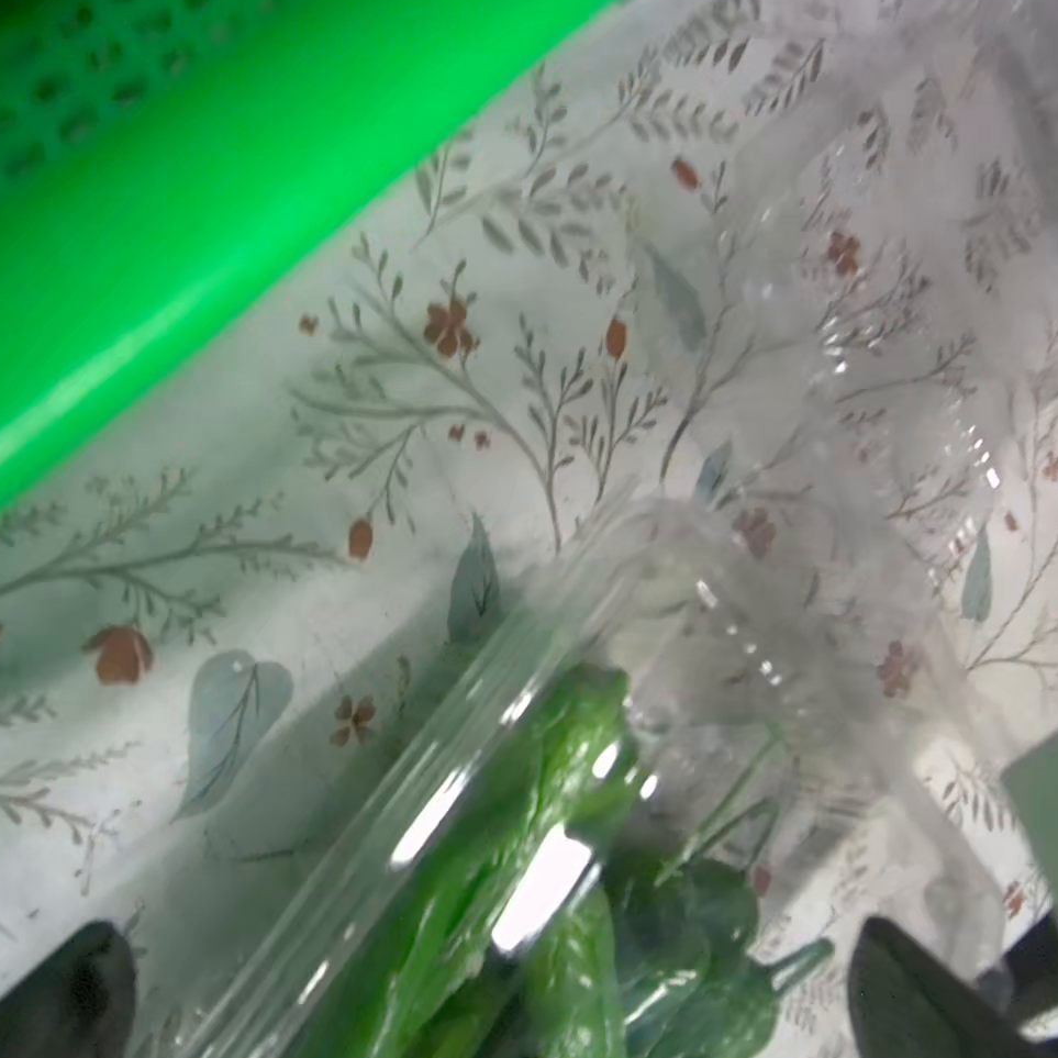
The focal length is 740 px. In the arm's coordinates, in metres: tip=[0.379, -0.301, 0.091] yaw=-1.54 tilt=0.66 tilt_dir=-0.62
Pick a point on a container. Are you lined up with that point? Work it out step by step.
Container: pixel (714, 824)
Going straight down, the gripper lands at: (338, 797)
Offset right in the picture ≈ 0.106 m
Offset up in the picture ≈ -0.021 m
Picture right, in the arm's axes = (cos(yaw), sin(yaw)) = (cos(-1.54), sin(-1.54)) = (0.031, -1.000)
Picture up, in the arm's axes = (-sin(yaw), cos(yaw)) = (1.000, 0.031)
Move = offset right * picture right + offset up * picture up = 0.106 * (0.031, -1.000) + (-0.021) * (1.000, 0.031) = (-0.018, -0.107) m
Goal = tip + move = (0.379, -0.301) + (-0.018, -0.107) = (0.361, -0.408) m
Distance to move = sqrt((-0.018)^2 + (-0.107)^2) = 0.109 m
Lined up (within 0.02 m)? 0.109 >= 0.02, so no
